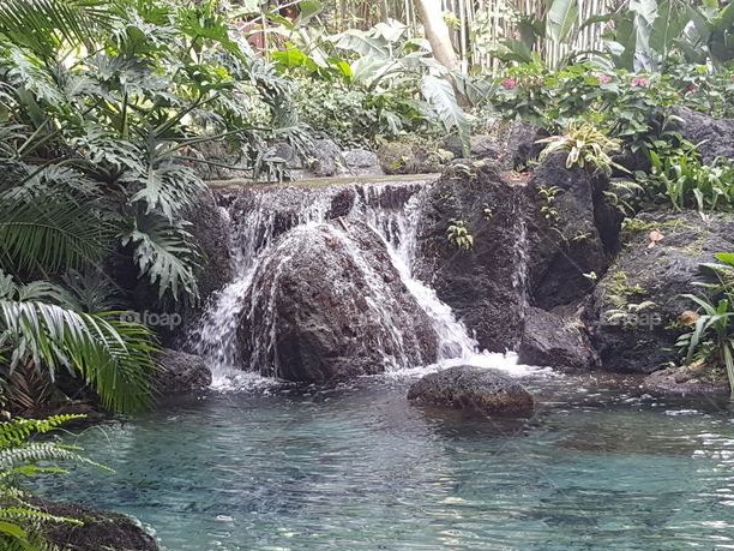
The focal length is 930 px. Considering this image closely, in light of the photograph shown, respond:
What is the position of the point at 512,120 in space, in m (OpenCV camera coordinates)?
(1.98, -2.11, 12.73)

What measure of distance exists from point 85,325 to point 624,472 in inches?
130

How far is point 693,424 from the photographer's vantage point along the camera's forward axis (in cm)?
685

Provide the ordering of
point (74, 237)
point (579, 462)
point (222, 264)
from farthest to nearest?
point (222, 264) > point (579, 462) > point (74, 237)

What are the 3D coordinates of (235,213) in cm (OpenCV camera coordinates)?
(-145, -69, 1030)

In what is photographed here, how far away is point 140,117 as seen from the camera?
30.8 feet

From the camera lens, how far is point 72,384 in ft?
26.5

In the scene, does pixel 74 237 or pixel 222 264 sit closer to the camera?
pixel 74 237

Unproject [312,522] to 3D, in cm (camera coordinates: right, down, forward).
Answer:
(-27, 122, 459)

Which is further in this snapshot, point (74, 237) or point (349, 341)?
point (349, 341)

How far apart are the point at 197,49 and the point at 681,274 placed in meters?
5.56

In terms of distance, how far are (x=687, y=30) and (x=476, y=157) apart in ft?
19.9

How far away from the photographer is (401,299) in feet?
32.1

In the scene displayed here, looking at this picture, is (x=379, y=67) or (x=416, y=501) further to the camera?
(x=379, y=67)

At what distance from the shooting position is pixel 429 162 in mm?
12750

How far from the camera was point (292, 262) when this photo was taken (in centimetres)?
929

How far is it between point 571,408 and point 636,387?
1.26m

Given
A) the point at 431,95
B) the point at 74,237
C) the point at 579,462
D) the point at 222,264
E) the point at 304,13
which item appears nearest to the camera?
the point at 74,237

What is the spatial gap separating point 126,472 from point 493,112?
969cm

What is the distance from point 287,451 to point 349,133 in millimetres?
7790

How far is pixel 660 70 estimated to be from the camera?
13318 mm

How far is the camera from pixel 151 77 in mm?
8330

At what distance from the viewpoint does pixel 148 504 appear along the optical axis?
5012mm
